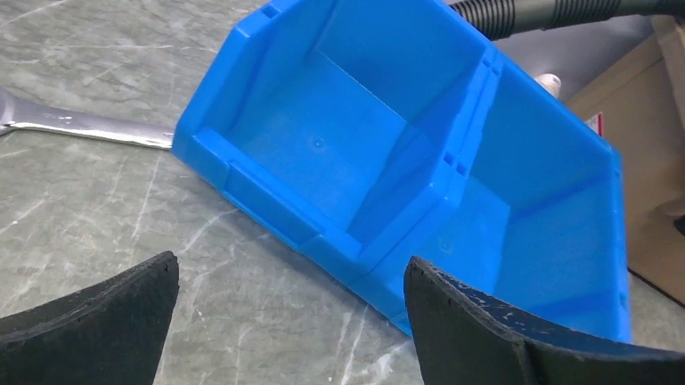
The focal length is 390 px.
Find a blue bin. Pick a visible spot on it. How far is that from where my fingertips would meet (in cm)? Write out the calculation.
Where the fingertips would meet: at (290, 261), depth: about 14.9 cm
Blue bin: at (369, 129), depth: about 38.7 cm
Forward = object depth - fingertip depth = 38.7 - 14.9 = 23.8 cm
Right of the fingertips: about 6.9 cm
Down from the fingertips: about -10.5 cm
Straight-line distance = sqrt(forward^2 + right^2 + down^2) = sqrt(23.8^2 + 6.9^2 + (-10.5)^2) = 26.9 cm
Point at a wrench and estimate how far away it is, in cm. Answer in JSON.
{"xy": [6, 113], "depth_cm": 25.7}
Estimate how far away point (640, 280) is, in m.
0.473
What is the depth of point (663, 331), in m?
0.445
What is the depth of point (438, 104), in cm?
34.4
